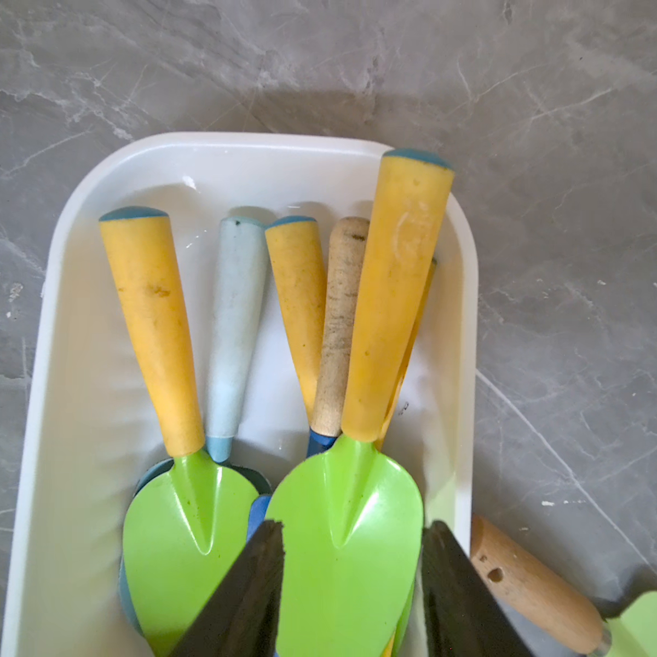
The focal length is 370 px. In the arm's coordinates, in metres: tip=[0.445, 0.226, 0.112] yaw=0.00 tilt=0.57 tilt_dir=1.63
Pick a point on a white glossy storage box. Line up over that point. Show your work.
White glossy storage box: at (92, 432)
Going straight down, the gripper lands at: (349, 475)
Error right in the picture ≈ -0.113 m
Error up in the picture ≈ 0.016 m
Picture right, in the arm's axes = (cos(yaw), sin(yaw)) = (cos(0.00), sin(0.00)) = (1.000, 0.000)
Picture up, in the arm's axes = (-sin(yaw), cos(yaw)) = (0.000, 1.000)
Move = error right × picture right + error up × picture up = -0.113 × (1.000, 0.000) + 0.016 × (0.000, 1.000) = (-0.113, 0.016) m
Target = tip + move = (0.445, 0.226) + (-0.113, 0.016) = (0.332, 0.242) m
Distance to move = √((-0.113)² + 0.016²) = 0.114 m
Lined up before the move (within 0.02 m)? 0.114 ≥ 0.02, so no
